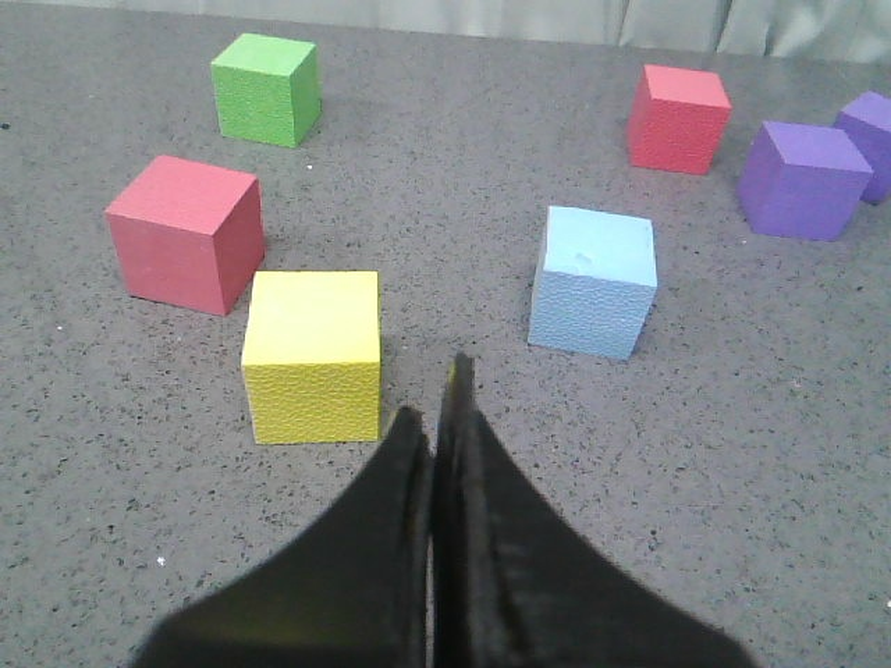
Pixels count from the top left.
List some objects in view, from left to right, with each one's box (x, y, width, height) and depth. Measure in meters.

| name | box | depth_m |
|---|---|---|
| red cube | [106, 156, 159, 159] | 0.358 |
| green cube | [212, 33, 110, 115] | 0.503 |
| yellow cube | [242, 271, 138, 173] | 0.302 |
| light blue cube | [528, 206, 129, 153] | 0.362 |
| red cube | [628, 64, 104, 110] | 0.523 |
| purple cube | [738, 121, 135, 120] | 0.468 |

